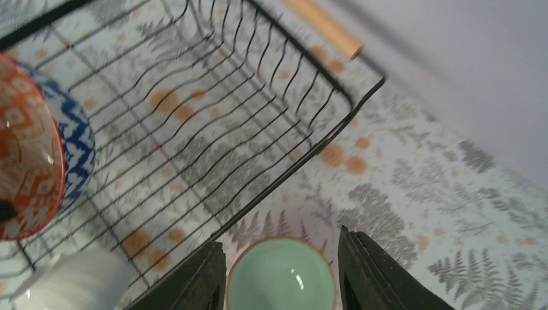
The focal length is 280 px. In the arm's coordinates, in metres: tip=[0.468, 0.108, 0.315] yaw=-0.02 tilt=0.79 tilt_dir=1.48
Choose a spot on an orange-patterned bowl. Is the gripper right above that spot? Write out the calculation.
Orange-patterned bowl: pixel (31, 146)
Spot straight below the gripper: (269, 256)
Gap right in the picture ≈ -0.183 m
Gap up in the picture ≈ 0.076 m
Picture right, in the arm's axes = (cos(yaw), sin(yaw)) = (cos(-0.02), sin(-0.02)) = (1.000, -0.020)
Picture up, in the arm's axes = (-sin(yaw), cos(yaw)) = (0.020, 1.000)
Move = gap right × picture right + gap up × picture up = -0.183 × (1.000, -0.020) + 0.076 × (0.020, 1.000) = (-0.181, 0.080) m
Goal = tip + move = (0.468, 0.108) + (-0.181, 0.080) = (0.287, 0.188) m
Distance to move = √((-0.181)² + 0.080²) = 0.198 m
Lined up (within 0.02 m)? 0.198 ≥ 0.02, so no
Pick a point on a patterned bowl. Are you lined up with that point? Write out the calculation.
Patterned bowl: pixel (65, 109)
Spot straight below the gripper: (269, 256)
Gap right in the picture ≈ -0.121 m
Gap up in the picture ≈ 0.079 m
Picture right, in the arm's axes = (cos(yaw), sin(yaw)) = (cos(-0.02), sin(-0.02)) = (1.000, -0.020)
Picture up, in the arm's axes = (-sin(yaw), cos(yaw)) = (0.020, 1.000)
Move = gap right × picture right + gap up × picture up = -0.121 × (1.000, -0.020) + 0.079 × (0.020, 1.000) = (-0.119, 0.081) m
Goal = tip + move = (0.468, 0.108) + (-0.119, 0.081) = (0.349, 0.189) m
Distance to move = √((-0.119)² + 0.081²) = 0.144 m
Lined up (within 0.02 m)? 0.144 ≥ 0.02, so no
